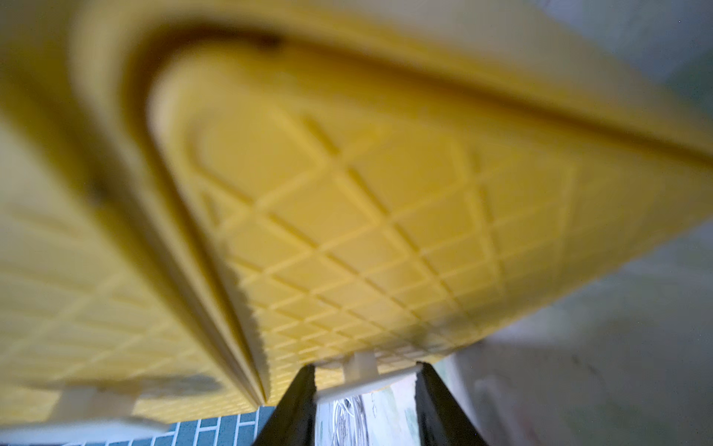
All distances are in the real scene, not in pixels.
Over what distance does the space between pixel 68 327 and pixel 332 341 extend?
2.37 inches

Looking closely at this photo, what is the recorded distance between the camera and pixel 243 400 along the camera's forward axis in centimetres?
12.5

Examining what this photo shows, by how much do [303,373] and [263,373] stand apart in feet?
0.07

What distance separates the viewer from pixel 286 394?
7.7 cm

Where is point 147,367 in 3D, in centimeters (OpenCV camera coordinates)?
(-6.0, 3.6, 7.1)

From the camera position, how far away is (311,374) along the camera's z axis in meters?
0.09

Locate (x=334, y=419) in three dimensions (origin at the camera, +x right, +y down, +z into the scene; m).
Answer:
(-0.029, 0.202, 0.288)

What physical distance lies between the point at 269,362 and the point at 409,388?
0.08 m

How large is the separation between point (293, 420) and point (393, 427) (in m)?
0.11

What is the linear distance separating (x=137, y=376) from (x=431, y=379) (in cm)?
9.1

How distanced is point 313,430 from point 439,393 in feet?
0.15

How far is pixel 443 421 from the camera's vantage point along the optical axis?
6.6 cm

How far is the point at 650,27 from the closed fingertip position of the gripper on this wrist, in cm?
11.4

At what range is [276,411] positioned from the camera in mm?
70

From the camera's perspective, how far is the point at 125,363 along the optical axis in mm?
66

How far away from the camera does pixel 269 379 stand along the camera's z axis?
0.348 ft

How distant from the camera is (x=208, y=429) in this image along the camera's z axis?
0.56m

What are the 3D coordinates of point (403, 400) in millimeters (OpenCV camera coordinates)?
(24, 87, 138)

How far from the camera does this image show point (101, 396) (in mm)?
77
